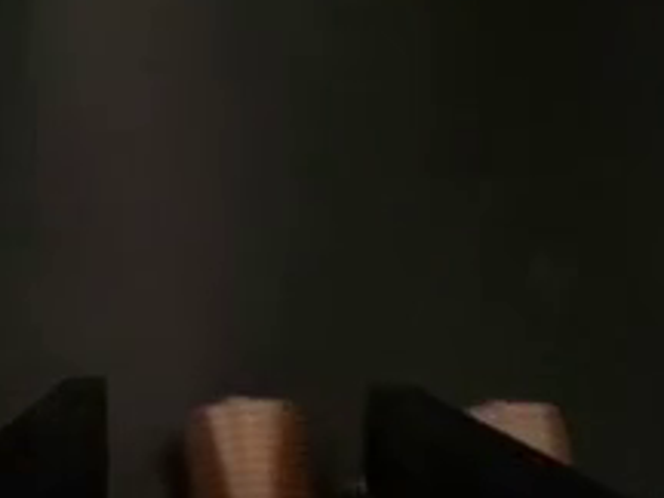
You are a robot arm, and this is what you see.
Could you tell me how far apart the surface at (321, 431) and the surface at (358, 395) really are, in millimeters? 7 mm
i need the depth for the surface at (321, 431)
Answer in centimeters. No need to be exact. 12 cm
